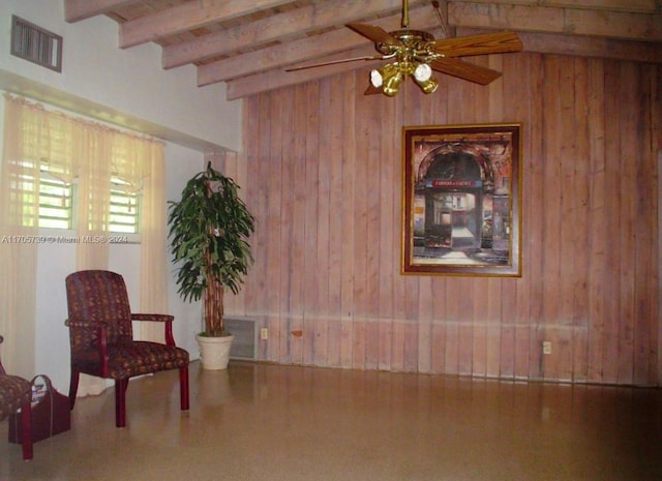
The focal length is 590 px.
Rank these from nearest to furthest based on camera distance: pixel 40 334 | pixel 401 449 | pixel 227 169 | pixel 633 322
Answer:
1. pixel 401 449
2. pixel 40 334
3. pixel 633 322
4. pixel 227 169

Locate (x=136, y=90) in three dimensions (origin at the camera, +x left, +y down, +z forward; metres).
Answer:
(1.59, -1.22, 4.85)

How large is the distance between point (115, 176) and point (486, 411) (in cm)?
363

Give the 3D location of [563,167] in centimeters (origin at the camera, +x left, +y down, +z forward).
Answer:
(-223, -71, 571)

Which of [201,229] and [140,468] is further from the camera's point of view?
[201,229]

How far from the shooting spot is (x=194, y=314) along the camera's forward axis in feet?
21.4

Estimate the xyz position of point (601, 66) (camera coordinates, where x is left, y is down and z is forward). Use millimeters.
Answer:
(-2575, -1654, 5660)

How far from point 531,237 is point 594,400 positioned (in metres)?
1.60

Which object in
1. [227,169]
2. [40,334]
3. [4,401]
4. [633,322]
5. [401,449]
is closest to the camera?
[4,401]

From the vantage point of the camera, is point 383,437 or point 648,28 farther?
point 648,28

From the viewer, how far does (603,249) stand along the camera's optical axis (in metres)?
5.62

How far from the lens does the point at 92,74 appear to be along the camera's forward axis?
4.35m

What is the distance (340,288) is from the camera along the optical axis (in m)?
6.21

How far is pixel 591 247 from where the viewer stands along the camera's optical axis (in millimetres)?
5645

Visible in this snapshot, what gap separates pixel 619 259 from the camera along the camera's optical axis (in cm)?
558

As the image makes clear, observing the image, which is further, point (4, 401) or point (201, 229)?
point (201, 229)

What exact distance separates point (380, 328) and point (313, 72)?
2.71 m

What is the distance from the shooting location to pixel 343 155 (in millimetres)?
6238

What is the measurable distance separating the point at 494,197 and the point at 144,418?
12.2ft

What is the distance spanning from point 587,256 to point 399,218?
1.81m

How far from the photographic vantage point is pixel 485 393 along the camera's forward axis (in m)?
5.14

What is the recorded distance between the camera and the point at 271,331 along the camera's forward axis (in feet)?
21.0

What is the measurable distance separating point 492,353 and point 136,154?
3856 mm
